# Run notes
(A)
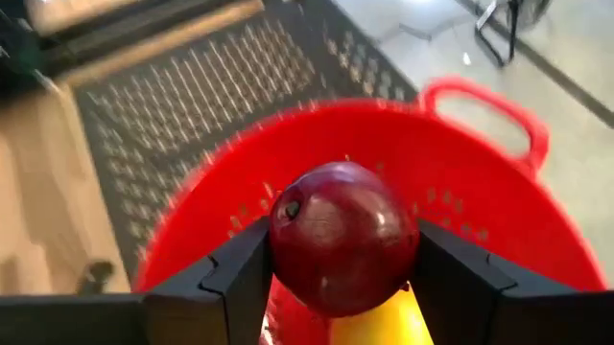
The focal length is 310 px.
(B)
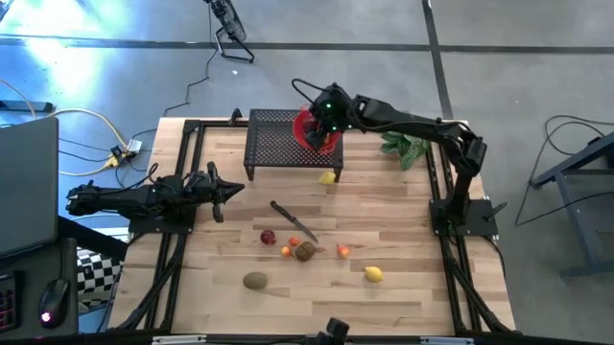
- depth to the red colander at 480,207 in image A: 5.3 in
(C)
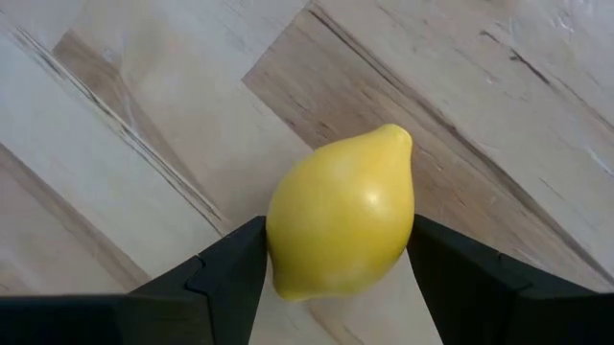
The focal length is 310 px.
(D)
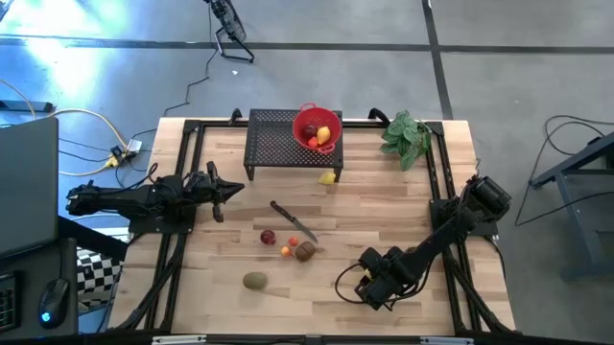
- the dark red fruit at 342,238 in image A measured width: 1.7 in
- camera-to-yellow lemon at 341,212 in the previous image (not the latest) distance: 3.5 in
